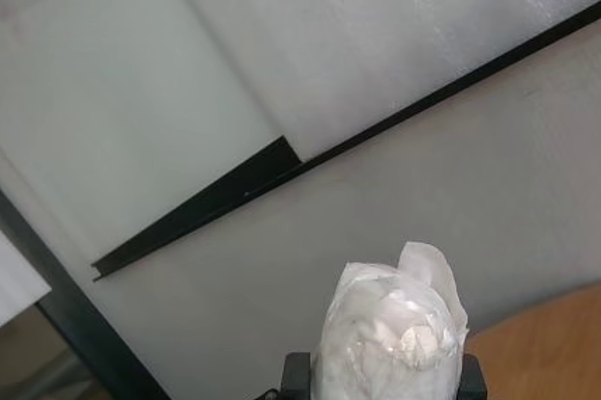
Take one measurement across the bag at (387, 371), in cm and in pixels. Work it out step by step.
Actual size ≈ 4.2 cm
Opposite edges: (315, 356), (457, 386)
Apparent size = √((457 - 315)² + (386 - 356)²) = 145 px
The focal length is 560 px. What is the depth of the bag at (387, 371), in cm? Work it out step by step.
Distance from the camera = focal length · actual size / apparent size = 560 · 4.2 / 145 = 16.2 cm
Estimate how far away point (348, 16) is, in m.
0.54
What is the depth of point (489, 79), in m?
0.51
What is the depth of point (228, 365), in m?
1.53
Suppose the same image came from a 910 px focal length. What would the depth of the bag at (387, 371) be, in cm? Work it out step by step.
Distance from the camera = focal length · actual size / apparent size = 910 · 4.2 / 145 = 26.4 cm
